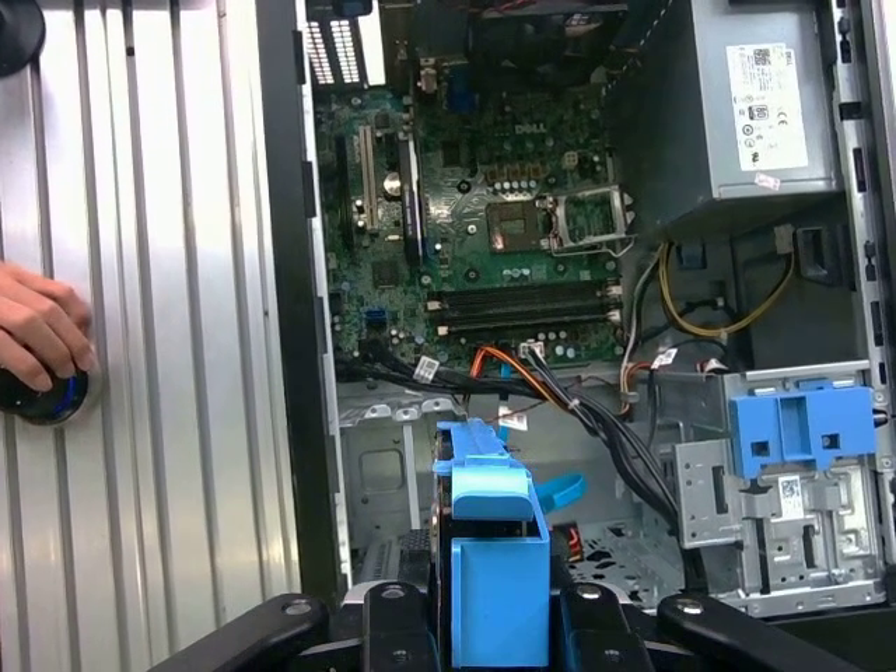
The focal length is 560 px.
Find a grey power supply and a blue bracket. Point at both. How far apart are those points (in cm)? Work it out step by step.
Grey power supply: pixel (720, 101), depth ≈ 33.4 cm
Blue bracket: pixel (819, 423), depth ≈ 31.6 cm
Offset in the image plane ≈ 19.9 cm
Depth offset = 33.4 - 31.6 = 1.8 cm
Straight-line distance = √(offset in the image plane² + depth offset²) = √(19.9² + 1.8²) = 20.0 cm
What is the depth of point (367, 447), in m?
0.468
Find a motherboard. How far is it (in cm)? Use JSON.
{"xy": [478, 217], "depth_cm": 46.6}
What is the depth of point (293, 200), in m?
0.302
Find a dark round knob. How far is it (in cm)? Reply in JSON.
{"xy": [25, 35], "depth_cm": 46.6}
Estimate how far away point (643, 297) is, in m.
0.469
